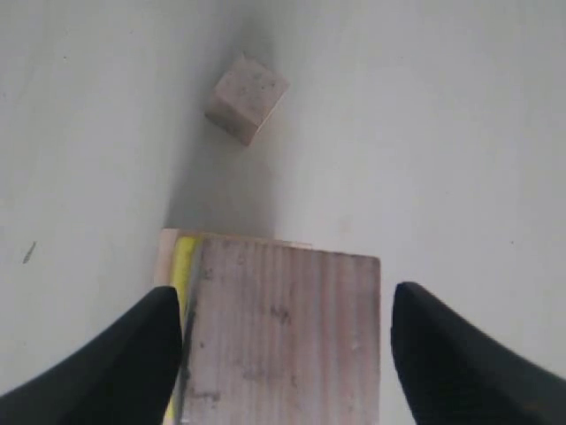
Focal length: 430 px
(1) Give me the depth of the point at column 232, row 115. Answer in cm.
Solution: 29.6 centimetres.
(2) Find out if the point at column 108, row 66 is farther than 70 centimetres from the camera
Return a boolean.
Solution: False
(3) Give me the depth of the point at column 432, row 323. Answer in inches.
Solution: 3.7 inches.
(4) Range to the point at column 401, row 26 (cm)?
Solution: 39.1 centimetres.
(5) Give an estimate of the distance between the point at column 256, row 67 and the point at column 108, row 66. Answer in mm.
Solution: 107 millimetres.
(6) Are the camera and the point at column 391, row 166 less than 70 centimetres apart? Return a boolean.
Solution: True
